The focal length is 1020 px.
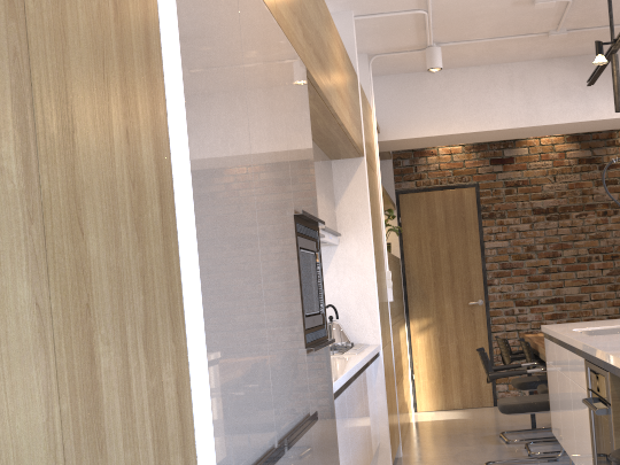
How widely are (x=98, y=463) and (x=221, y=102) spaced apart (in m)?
1.07

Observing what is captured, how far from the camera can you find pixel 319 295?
3.46 m

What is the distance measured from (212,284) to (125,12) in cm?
57

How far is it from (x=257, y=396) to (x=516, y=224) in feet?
25.2

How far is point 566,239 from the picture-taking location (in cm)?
952

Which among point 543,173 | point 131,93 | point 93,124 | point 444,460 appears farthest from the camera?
point 543,173

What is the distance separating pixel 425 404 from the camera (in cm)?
961

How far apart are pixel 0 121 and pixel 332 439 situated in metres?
2.52

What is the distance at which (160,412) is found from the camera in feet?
4.88

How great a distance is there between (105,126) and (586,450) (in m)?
3.36

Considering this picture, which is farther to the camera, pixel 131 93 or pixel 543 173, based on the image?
pixel 543 173

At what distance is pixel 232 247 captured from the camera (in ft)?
6.91

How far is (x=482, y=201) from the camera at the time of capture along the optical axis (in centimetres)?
965

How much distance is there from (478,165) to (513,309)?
1405 mm

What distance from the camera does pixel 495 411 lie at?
9.15 m

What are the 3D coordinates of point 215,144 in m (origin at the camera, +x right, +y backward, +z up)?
(-0.19, -2.04, 0.17)

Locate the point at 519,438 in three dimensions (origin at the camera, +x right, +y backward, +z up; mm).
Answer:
(1569, -7473, -1537)

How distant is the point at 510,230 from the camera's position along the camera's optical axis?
31.5 ft

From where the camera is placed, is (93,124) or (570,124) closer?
(93,124)

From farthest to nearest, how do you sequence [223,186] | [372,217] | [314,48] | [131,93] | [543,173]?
[543,173], [372,217], [314,48], [223,186], [131,93]

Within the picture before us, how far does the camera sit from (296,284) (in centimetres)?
294

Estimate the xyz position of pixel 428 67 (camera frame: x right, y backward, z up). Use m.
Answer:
(0.83, -7.11, 1.14)

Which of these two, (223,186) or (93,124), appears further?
(223,186)
